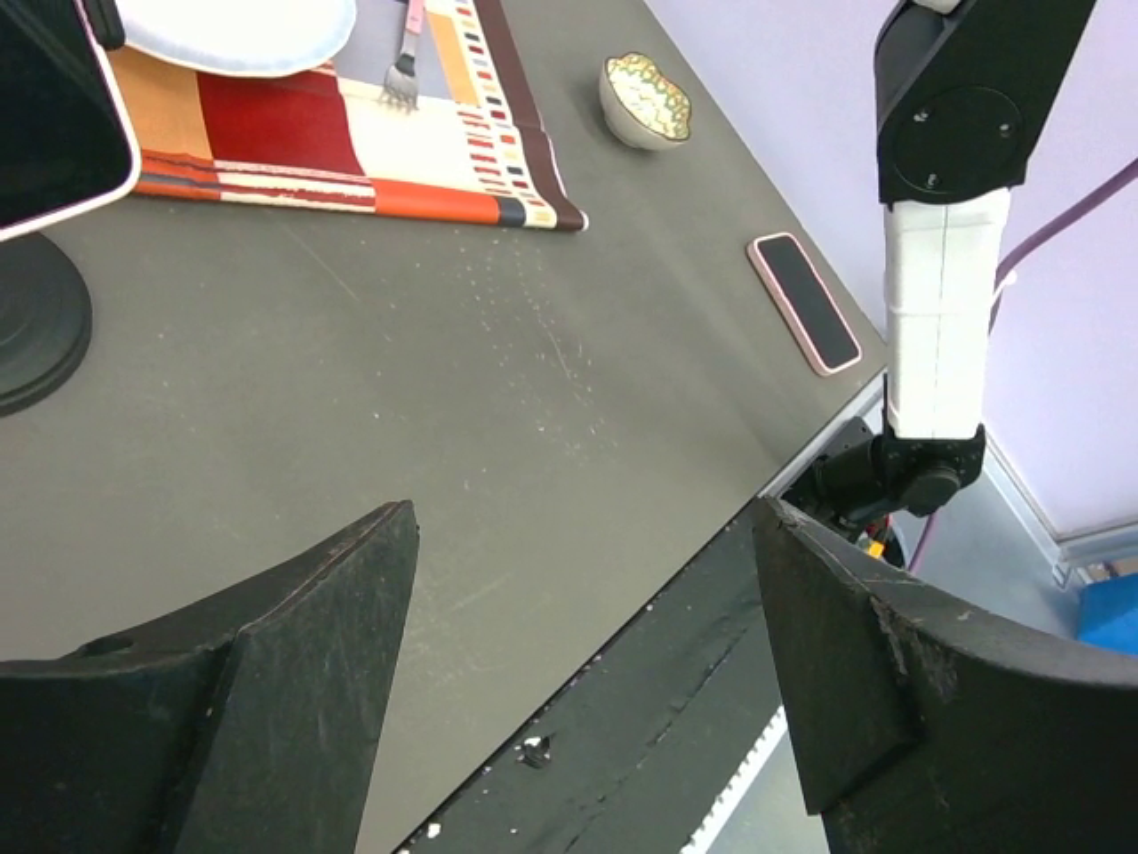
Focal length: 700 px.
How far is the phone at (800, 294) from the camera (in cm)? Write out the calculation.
Actual size ≈ 15.3 cm
Edge pixels: (767, 237), (843, 369)
Size in pixels = √((843 − 767)² + (369 − 237)²) = 152 px
Distance from the camera = focal length × actual size / size in pixels = 700 × 15.3 / 152 = 70.5 cm
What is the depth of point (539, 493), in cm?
44.7
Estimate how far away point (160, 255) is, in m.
0.375
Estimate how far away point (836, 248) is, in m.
0.799
